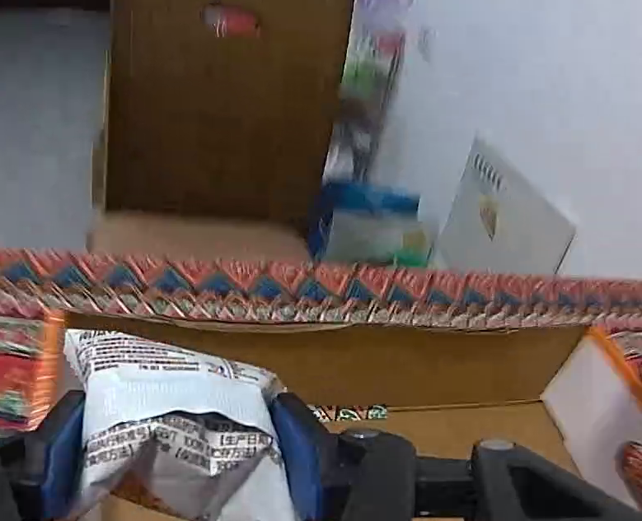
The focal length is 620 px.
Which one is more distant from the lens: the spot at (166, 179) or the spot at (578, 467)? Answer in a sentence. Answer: Between the spot at (578, 467) and the spot at (166, 179), the one that lies farther from the camera is the spot at (166, 179).
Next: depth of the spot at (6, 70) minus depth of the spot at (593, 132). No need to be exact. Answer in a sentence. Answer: The spot at (6, 70) sits deeper in the scene than the spot at (593, 132), by 169 cm.
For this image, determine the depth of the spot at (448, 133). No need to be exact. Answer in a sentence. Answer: Along the camera's viewing axis, the spot at (448, 133) is 159 cm out.
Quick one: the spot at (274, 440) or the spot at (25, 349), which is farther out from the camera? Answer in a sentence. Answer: Of the spot at (25, 349) and the spot at (274, 440), the one with the larger depth is the spot at (25, 349).
